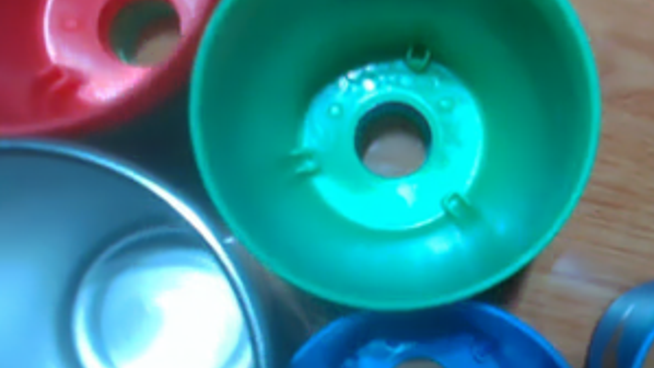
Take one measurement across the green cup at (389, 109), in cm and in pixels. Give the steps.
Physical size ≈ 7.6 cm
Opposite edges: (194, 149), (593, 69)
Apparent size = √((593 − 194)² + (149 − 69)²) = 407 px
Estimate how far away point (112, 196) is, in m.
0.256
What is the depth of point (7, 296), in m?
0.251
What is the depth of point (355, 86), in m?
0.277
